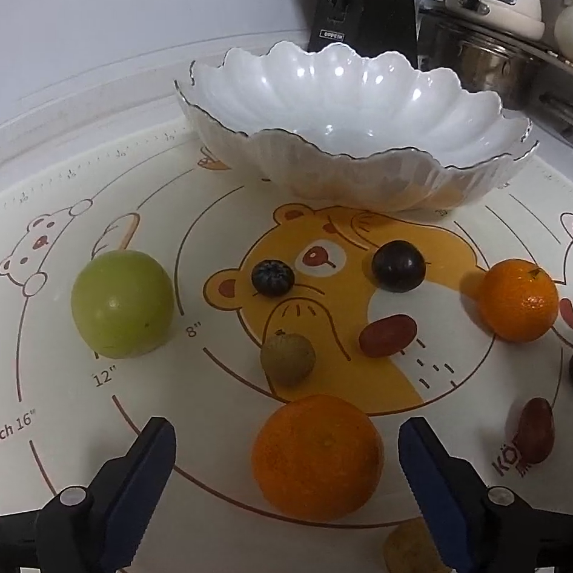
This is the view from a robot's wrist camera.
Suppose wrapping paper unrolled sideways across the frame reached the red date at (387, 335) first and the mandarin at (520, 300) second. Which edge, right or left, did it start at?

left

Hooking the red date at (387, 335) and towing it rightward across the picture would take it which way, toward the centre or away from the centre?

away from the centre

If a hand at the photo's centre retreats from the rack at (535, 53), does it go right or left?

left

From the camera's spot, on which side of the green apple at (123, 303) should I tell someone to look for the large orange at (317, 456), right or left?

right

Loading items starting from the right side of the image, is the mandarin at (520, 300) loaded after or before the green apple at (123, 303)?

before

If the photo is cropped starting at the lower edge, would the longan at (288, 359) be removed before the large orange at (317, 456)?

no

